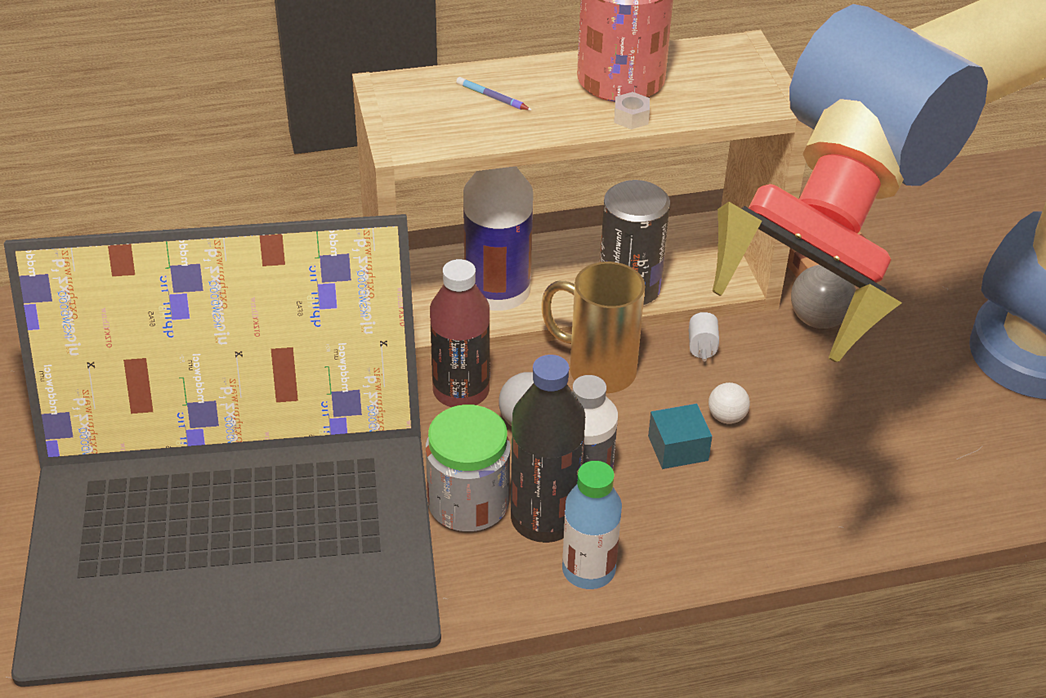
Input: I'm trying to tell which is farther from the camera, the bottle at <592, 528> or pixel <142, 138>.
Output: Pixel <142, 138>
Input: What's the range from the camera to pixel <355, 93>?
Output: About 1.43 meters
Input: Let me know whether pixel <78, 446> is farther from the camera than 2.3 meters. Answer yes or no.
Output: No
Input: The ball at <821, 297> — depth?
Output: About 1.51 meters
Input: What's the depth of the block at <680, 436> in this frame?
Output: About 1.40 meters
Input: What is the direct line distance between the ball at <821, 297> and the bottle at <592, 528>?
Output: About 0.41 meters
Input: What's the range from the camera to the can at <636, 230>?
Output: About 1.47 meters
Input: How much distance separates the camera from pixel <788, 332>?
Output: About 1.55 meters
